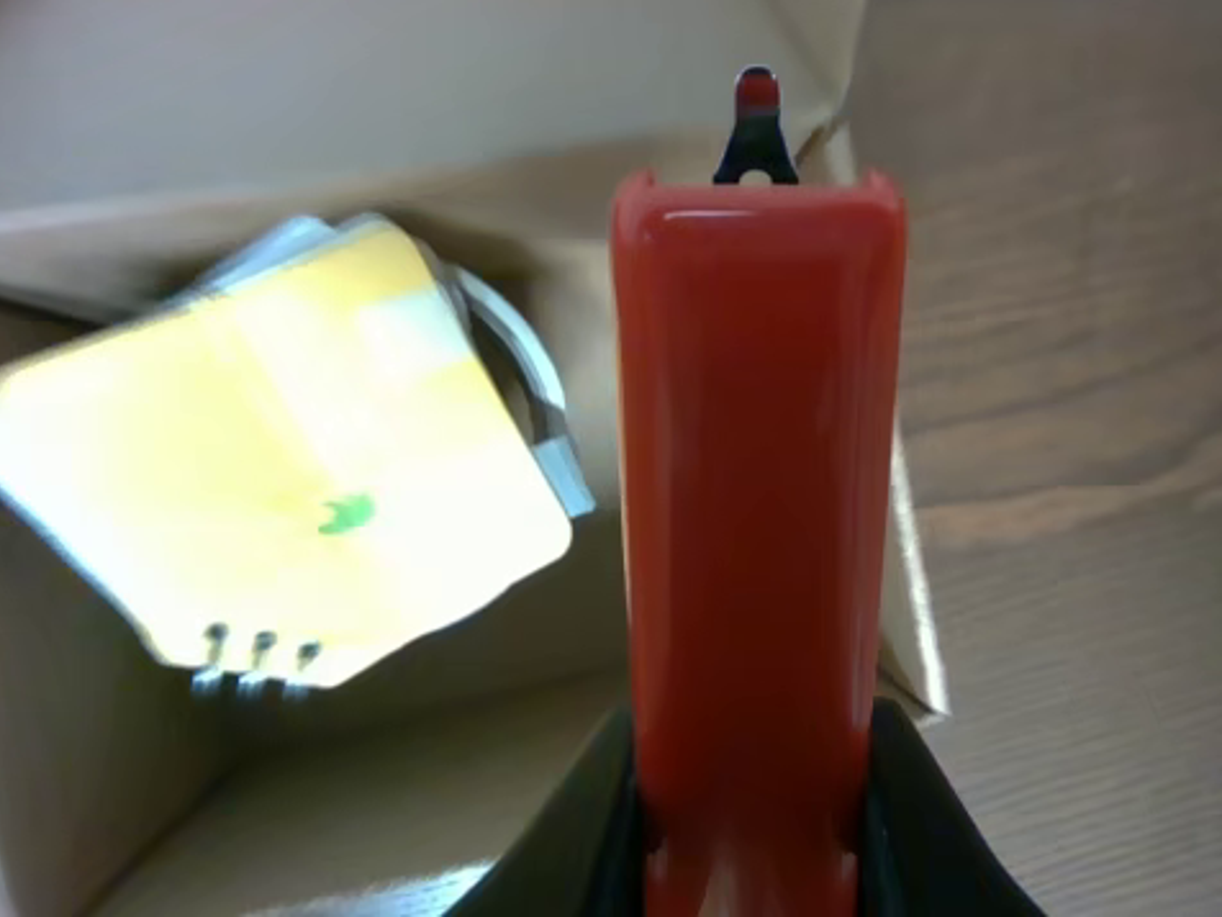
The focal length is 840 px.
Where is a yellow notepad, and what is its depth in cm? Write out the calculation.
Location: (258, 453)
Edge pixels: (172, 311), (361, 670)
Size in pixels = sqrt((361 - 172)**2 + (670 - 311)**2) = 406 px
Physical size ~ 7.9 cm
Distance = focal length * physical size / size in pixels = 840 * 7.9 / 406 = 16.3 cm
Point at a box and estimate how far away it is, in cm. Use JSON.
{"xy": [145, 119], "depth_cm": 17.9}
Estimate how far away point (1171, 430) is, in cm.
30.5
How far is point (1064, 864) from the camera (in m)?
0.304
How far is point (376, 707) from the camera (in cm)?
25.7
